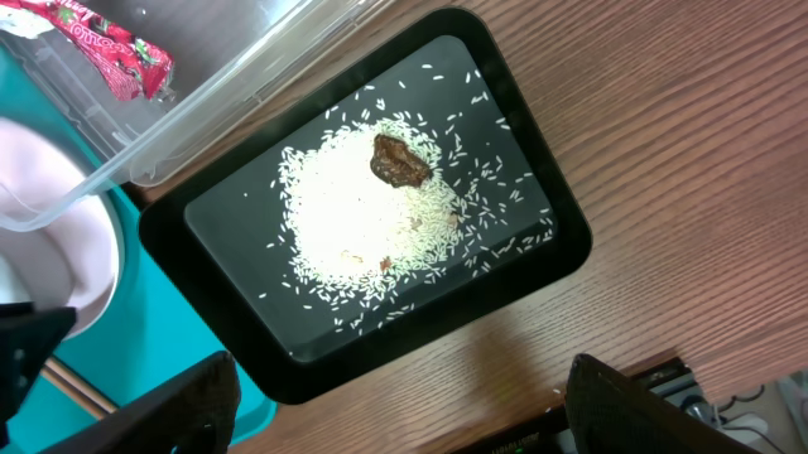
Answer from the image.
To point right at the red-and-silver wrapper, I need to shift 16 centimetres to the left and 6 centimetres up.
The distance separating the black tray at column 208, row 227 from the fingertips is 28 centimetres.
The axial distance from the jaws to the red-and-silver wrapper is 19 centimetres.
